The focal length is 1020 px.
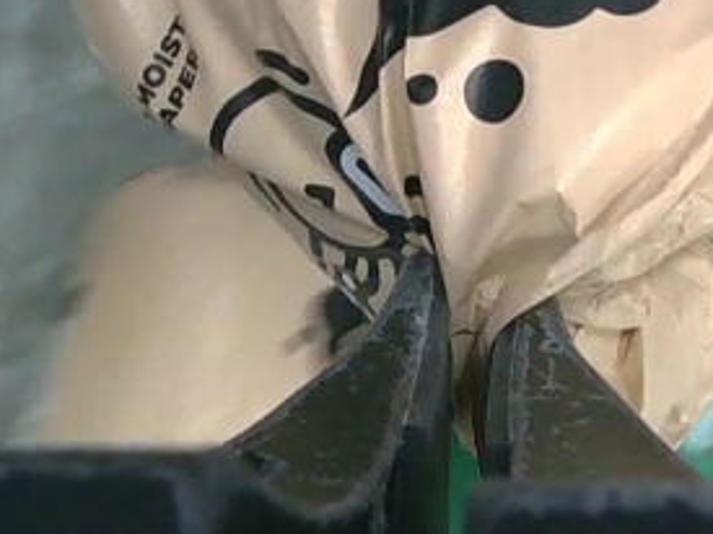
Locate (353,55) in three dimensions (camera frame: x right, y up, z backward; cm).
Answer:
(0.0, 2.7, -12.8)

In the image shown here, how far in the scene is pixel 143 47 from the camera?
0.16 metres

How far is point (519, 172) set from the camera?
0.380 ft

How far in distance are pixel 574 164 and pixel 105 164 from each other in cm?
31.3

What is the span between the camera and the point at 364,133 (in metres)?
0.13

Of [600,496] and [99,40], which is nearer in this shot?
[600,496]

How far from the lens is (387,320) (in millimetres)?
115

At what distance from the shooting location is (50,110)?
1.299 feet

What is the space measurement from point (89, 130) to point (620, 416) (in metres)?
0.34

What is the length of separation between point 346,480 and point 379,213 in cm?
6.3

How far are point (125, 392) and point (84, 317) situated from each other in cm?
2.9

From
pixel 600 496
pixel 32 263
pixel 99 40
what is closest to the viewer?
pixel 600 496

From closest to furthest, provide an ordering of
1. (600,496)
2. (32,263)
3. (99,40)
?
(600,496)
(99,40)
(32,263)

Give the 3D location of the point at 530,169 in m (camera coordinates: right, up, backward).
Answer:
(0.020, 0.011, -0.115)

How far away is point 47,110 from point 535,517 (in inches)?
15.25

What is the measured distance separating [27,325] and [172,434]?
0.350 feet

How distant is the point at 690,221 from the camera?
0.413 ft

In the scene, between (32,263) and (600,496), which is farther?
(32,263)

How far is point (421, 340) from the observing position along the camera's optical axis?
0.355ft

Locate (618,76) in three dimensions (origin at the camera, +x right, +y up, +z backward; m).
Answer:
(0.031, 0.023, -0.117)

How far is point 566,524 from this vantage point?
3.2cm

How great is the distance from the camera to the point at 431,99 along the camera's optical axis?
0.12m
